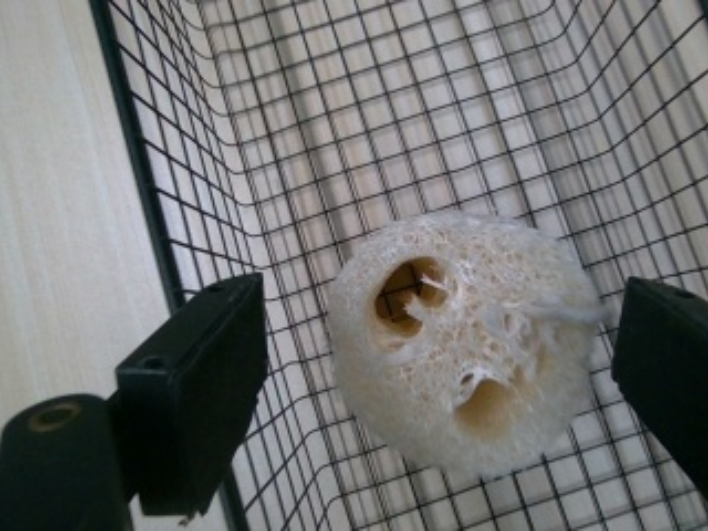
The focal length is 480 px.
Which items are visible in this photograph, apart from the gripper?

A loofah sponge, a wire basket and a pale wooden surface.

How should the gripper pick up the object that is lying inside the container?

Close the jaws gently around its opposite sides and lift it straight up, clear of the wire walls.

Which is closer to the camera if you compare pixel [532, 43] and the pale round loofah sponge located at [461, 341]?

pale round loofah sponge located at [461, 341]

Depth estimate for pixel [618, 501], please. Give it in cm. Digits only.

17.2

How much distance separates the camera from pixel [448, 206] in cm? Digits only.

19.0

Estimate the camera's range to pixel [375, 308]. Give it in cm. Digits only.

11.5

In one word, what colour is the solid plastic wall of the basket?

Wire

